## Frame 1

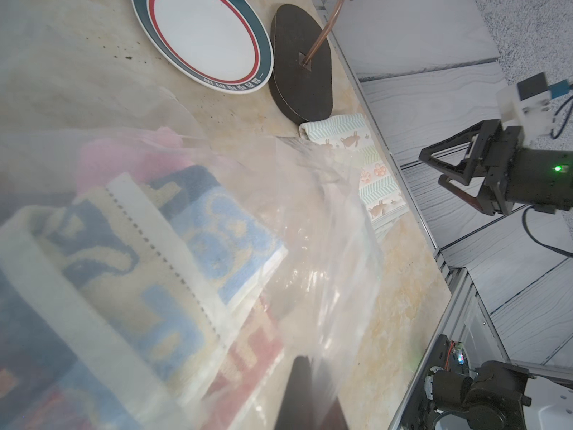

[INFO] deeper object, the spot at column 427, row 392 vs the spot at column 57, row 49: The spot at column 427, row 392
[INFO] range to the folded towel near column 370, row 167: 0.45 m
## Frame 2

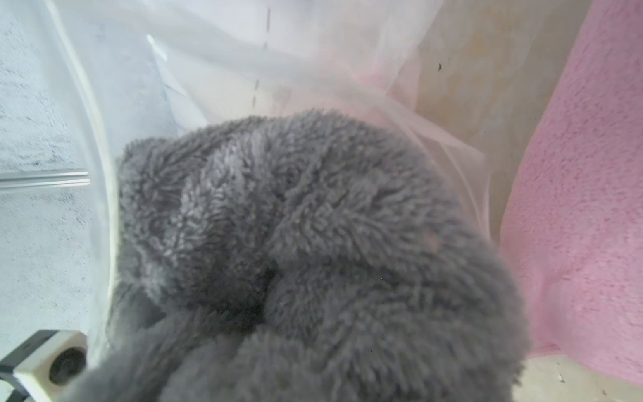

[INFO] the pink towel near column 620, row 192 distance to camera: 0.13 m
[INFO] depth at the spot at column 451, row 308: 0.07 m
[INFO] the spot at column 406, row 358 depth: 0.06 m
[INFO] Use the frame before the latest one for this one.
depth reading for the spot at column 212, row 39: 0.33 m
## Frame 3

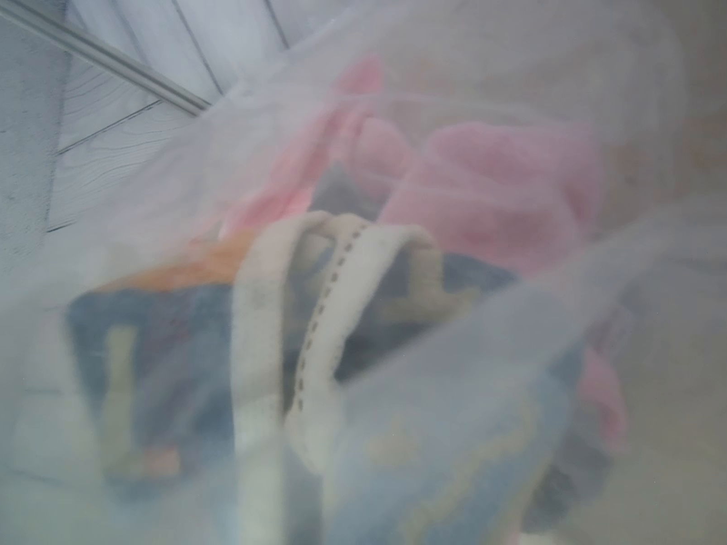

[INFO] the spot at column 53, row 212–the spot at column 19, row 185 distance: 0.05 m
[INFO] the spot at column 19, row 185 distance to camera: 0.46 m
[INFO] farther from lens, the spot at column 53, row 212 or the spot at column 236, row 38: The spot at column 53, row 212
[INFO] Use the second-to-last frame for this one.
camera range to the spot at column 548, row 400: 0.17 m
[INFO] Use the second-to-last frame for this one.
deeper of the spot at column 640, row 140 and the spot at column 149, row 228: The spot at column 640, row 140
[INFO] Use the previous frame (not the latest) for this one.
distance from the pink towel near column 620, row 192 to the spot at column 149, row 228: 0.19 m
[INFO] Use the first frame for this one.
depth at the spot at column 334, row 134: 0.41 m
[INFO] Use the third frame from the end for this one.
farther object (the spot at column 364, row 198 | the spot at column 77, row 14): The spot at column 364, row 198
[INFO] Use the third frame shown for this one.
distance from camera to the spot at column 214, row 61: 0.48 m
